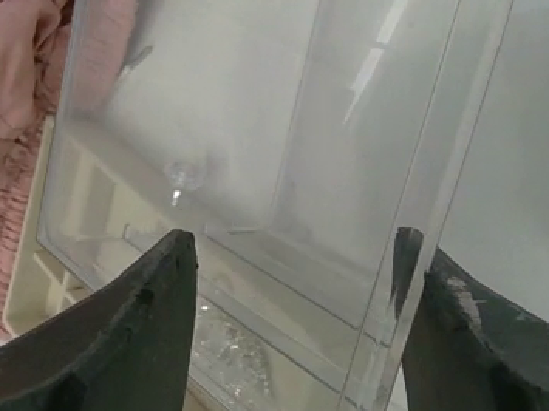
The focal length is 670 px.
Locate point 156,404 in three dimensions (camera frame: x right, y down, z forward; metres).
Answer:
(-0.018, 0.030, 0.105)

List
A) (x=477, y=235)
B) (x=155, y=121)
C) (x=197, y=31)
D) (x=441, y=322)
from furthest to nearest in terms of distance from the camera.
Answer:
(x=155, y=121) > (x=197, y=31) > (x=477, y=235) > (x=441, y=322)

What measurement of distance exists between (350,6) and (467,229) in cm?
9.6

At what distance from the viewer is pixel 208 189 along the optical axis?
0.312 m

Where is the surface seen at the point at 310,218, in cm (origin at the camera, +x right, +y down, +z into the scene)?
(1.4, 0.5, 26.4)

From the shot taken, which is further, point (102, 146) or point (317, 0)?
point (102, 146)

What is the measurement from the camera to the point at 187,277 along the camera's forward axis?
0.425 feet

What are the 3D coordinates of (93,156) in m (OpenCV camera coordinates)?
(-0.096, -0.026, 0.360)

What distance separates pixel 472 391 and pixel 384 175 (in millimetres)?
159

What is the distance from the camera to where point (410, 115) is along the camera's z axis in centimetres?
22.8

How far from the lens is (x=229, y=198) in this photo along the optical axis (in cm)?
30.0

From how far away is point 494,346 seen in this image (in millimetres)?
82

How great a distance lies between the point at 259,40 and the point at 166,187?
0.087 m

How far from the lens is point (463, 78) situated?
211 mm

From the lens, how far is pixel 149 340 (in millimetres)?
100

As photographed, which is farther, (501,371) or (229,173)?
(229,173)

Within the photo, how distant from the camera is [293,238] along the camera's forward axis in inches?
10.64

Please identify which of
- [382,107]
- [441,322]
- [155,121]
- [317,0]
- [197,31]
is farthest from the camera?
[155,121]

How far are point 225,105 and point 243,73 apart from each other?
1.8cm

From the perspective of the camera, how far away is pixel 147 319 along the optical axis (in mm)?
99

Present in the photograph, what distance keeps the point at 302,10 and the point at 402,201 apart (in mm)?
91

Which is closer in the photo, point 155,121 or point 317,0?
point 317,0

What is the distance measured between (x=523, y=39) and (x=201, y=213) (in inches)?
6.41
